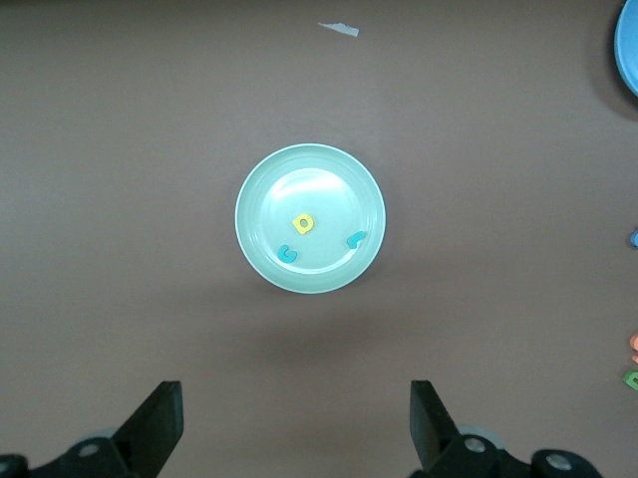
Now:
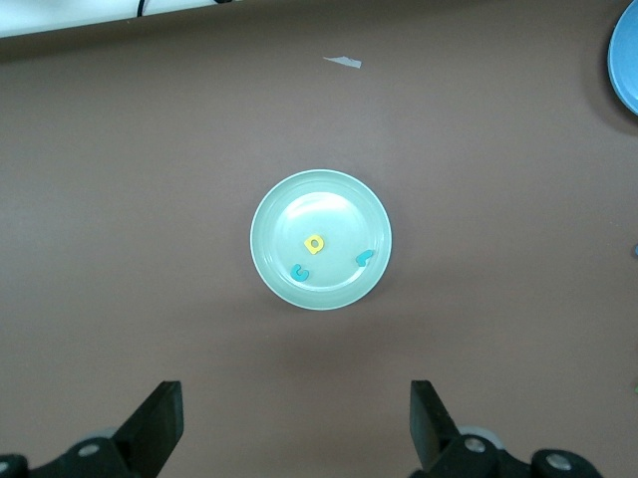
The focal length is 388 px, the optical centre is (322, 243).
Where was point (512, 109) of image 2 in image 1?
[515, 87]
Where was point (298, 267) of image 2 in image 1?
[286, 248]
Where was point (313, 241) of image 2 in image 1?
[302, 220]
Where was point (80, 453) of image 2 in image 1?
on the gripper
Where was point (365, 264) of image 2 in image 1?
[356, 246]
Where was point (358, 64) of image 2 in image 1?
[355, 32]
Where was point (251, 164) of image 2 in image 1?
[238, 136]
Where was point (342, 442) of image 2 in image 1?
[327, 431]
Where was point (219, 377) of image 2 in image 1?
[199, 363]
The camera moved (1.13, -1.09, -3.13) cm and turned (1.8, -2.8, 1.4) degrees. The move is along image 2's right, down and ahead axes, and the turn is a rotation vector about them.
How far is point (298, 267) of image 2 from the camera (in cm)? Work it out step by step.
Match in image 1: (286, 248)
Lens distortion: small
Corrected for the turn = (286, 248) rotated by (-1.8, 2.8, -1.4) degrees = (305, 261)
Parallax in x = 305 - 298 = 7 px, too small to triangulate
Depth ≈ 56.3 cm
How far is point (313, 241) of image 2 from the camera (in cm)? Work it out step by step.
Match in image 1: (302, 220)
Lens distortion: small
Corrected for the turn = (302, 220) rotated by (-1.8, 2.8, -1.4) degrees = (321, 233)
Parallax in x = 321 - 313 = 8 px, too small to triangulate
Depth ≈ 56.0 cm
